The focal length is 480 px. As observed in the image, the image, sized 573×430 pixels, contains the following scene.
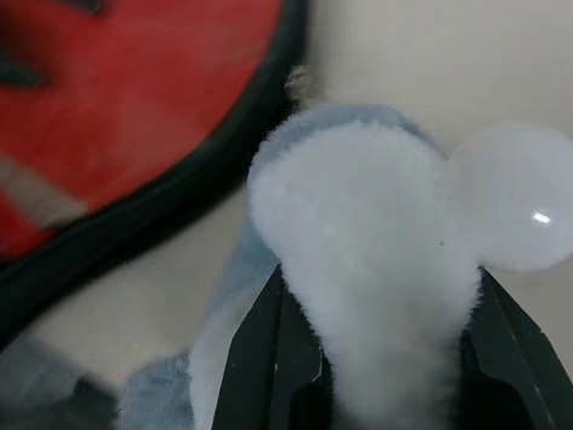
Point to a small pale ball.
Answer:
[525,201]

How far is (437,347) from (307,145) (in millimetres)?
35

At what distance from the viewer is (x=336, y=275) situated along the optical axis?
0.217 ft

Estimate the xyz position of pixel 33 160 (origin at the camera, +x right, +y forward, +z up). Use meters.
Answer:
(-0.086, 0.165, 0.019)

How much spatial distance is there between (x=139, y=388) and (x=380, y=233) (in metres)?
0.064

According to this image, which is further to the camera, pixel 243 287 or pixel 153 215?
pixel 153 215

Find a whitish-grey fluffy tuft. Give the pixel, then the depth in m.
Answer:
(367,211), 0.067 m

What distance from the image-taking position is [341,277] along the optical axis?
6.6 centimetres

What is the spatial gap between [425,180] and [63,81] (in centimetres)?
14.8

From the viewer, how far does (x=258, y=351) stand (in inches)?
2.60

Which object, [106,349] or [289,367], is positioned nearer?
[289,367]

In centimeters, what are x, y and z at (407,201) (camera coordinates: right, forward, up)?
(1.7, 6.7, 0.2)

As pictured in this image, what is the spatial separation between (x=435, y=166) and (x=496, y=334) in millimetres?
26

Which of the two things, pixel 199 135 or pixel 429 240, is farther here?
pixel 199 135

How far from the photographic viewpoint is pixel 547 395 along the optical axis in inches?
2.31

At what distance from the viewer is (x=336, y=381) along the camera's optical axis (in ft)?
0.211

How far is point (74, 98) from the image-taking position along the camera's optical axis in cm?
16.9

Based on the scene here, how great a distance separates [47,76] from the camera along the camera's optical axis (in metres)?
0.170

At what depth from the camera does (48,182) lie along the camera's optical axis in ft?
0.536
